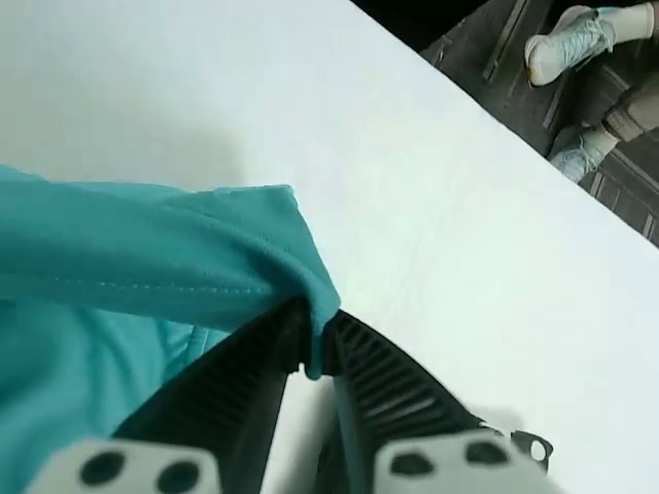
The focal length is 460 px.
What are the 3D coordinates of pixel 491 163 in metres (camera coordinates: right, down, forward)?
(0.109, -0.060, 0.332)

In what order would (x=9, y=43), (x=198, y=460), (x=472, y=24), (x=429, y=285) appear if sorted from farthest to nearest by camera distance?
1. (x=472, y=24)
2. (x=429, y=285)
3. (x=9, y=43)
4. (x=198, y=460)

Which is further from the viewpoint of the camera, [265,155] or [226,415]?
[265,155]

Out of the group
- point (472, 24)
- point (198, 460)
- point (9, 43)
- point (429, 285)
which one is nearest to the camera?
point (198, 460)

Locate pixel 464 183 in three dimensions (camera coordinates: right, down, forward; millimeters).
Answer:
(87, -44, 322)

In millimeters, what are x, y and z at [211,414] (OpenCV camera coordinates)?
(-24, 32, 89)

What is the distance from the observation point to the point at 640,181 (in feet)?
4.80

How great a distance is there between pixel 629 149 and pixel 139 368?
5.376ft

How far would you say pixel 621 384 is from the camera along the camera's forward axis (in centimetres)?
34.7

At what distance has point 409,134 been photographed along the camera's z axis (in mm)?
311

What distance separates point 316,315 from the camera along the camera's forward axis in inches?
5.37

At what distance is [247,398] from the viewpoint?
94mm

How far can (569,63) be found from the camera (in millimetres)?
1061

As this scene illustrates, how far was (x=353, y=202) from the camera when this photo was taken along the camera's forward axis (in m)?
0.29

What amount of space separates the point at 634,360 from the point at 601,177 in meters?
1.21

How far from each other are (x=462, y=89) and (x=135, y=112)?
3.632 feet

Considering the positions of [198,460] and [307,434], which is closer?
[198,460]

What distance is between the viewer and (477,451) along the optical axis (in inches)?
2.97

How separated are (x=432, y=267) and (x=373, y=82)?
127 mm

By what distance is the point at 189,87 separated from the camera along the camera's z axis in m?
0.26

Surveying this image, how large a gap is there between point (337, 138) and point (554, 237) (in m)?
0.18

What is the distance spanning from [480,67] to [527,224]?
3.434 ft

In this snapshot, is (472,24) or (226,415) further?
(472,24)
